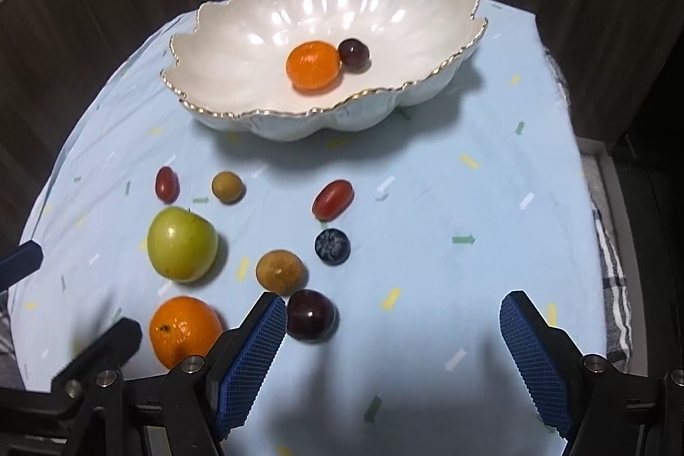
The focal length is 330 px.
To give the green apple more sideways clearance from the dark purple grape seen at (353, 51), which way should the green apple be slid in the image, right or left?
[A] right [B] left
B

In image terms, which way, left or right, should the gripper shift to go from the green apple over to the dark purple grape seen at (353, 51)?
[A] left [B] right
B

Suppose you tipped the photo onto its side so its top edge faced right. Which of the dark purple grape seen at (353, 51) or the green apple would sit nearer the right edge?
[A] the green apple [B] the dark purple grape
B

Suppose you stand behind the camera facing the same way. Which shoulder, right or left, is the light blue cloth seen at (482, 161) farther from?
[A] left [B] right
A

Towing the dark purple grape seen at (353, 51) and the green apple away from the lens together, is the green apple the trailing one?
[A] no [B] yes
B

